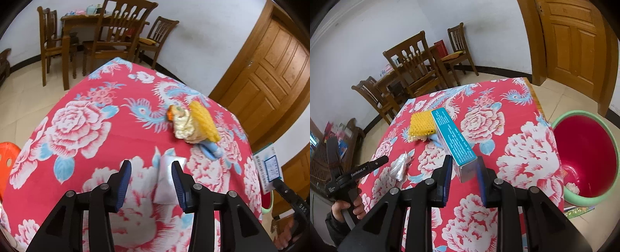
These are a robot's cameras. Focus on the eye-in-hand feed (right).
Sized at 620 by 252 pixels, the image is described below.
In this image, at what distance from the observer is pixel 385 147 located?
36.3cm

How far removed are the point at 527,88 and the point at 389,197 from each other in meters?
0.393

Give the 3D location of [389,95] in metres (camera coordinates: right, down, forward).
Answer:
(-0.803, -0.351, 1.059)

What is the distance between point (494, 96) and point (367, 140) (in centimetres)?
256.2

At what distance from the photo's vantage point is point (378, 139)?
64.01 inches

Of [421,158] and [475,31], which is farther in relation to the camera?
[475,31]

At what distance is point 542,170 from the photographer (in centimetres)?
16.1

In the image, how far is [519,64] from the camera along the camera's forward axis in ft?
3.909

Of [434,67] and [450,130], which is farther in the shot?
[434,67]

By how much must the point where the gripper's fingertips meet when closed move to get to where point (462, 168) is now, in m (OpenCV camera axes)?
(-0.003, 0.002, -0.019)

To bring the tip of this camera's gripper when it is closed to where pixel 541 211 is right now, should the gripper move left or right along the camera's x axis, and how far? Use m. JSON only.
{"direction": "right", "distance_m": 0.042}

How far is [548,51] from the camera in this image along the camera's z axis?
2.991ft

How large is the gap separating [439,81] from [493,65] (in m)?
0.890

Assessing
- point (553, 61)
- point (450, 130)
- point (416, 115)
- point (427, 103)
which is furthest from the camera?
point (553, 61)

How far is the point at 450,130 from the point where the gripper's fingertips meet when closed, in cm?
4.0

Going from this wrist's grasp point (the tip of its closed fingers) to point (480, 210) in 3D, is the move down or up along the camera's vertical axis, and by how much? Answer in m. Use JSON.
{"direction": "down", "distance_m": 0.094}

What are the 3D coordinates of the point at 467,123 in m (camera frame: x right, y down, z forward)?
(0.007, -0.012, 0.302)

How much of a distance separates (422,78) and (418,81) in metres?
0.048

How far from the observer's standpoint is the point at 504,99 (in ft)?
1.046

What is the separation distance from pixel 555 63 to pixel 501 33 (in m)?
0.731

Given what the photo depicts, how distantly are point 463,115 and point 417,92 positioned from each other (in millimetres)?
952

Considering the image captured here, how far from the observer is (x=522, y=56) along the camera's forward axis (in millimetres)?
1070

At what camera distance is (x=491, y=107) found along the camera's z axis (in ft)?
1.021

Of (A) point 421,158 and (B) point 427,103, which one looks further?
(B) point 427,103

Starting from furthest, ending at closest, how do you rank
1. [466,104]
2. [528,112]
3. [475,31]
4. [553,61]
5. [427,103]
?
[475,31] > [553,61] > [427,103] > [466,104] > [528,112]

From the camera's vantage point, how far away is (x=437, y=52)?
3.718 ft

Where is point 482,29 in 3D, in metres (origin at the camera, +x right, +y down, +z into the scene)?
(0.241, -1.302, 1.149)
